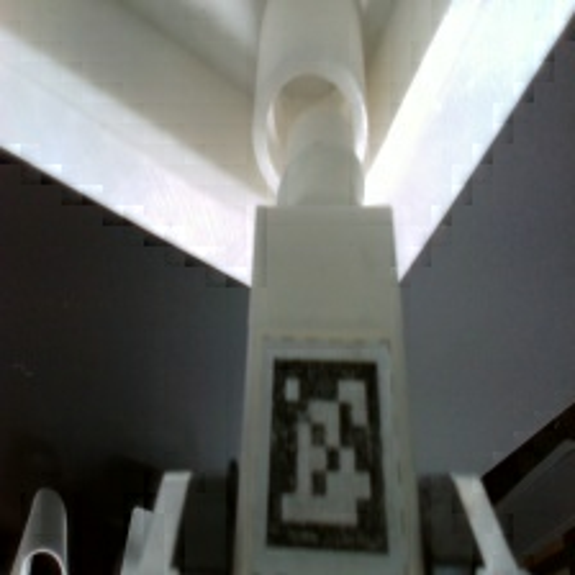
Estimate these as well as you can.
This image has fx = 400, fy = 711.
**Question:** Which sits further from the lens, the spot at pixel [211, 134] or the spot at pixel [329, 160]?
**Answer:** The spot at pixel [211, 134].

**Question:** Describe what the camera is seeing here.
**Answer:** A white block with a black and white marker sits in front of a white tube and bright angled white surfaces, with dark grey areas on both sides.

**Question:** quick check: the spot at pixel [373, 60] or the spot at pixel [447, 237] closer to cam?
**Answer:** The spot at pixel [373, 60].

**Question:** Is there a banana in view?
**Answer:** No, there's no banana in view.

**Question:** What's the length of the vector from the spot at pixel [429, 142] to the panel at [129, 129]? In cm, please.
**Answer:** ~8.4 centimeters.

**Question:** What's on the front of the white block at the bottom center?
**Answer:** It's a black and white square-patterned fiducial marker.

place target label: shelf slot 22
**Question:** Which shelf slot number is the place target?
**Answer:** Slot 22

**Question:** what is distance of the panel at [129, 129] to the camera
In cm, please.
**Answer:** ~11.5 centimeters.

